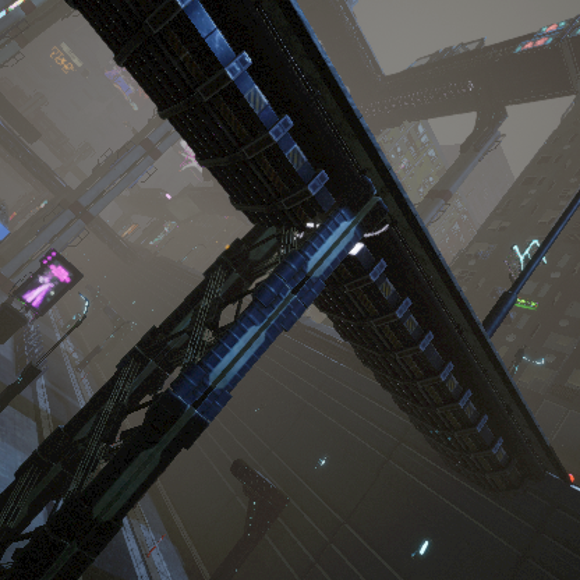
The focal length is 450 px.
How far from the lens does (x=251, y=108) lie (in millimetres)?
8001

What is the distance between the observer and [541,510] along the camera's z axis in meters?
15.8

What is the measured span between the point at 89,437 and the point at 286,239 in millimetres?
5811

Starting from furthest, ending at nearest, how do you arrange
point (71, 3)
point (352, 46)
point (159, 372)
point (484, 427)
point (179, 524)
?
point (352, 46)
point (179, 524)
point (484, 427)
point (159, 372)
point (71, 3)

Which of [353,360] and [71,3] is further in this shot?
[353,360]

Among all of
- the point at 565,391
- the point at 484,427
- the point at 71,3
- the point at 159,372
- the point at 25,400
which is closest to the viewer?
the point at 71,3

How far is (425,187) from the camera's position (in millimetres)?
79333

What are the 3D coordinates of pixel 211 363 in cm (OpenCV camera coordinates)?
(-153, 138, 854)

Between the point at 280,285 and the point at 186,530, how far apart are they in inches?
796

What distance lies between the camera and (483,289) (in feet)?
126

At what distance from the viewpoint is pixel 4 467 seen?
14.7 metres

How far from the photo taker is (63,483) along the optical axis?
389 inches

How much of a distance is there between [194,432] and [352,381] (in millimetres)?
16583

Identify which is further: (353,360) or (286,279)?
(353,360)

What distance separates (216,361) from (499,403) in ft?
31.1

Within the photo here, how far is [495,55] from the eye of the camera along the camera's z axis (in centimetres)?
3761

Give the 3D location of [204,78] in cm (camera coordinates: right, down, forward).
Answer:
(-153, -376, 765)

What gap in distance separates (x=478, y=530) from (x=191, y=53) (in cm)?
1737

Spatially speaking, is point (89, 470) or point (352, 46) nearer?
point (89, 470)

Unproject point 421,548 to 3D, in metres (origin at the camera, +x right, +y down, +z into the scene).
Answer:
(4.73, 9.35, 17.09)

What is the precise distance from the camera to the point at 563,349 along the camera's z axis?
31540 mm

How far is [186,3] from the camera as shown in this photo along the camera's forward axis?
6.87 m

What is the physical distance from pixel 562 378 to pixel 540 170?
73.5 ft
